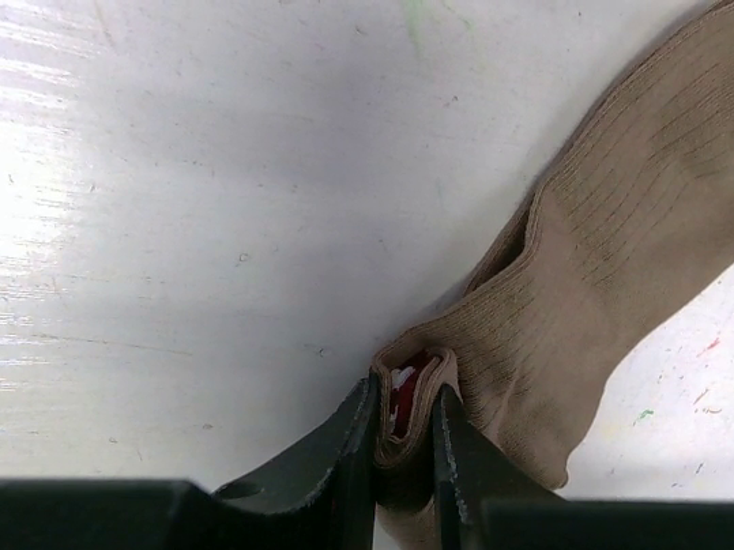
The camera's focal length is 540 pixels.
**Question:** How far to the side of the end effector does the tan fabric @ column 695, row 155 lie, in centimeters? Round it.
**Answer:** Maybe 9 cm right.

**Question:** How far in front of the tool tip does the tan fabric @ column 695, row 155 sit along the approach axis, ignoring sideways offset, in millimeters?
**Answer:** Estimated 64 mm.

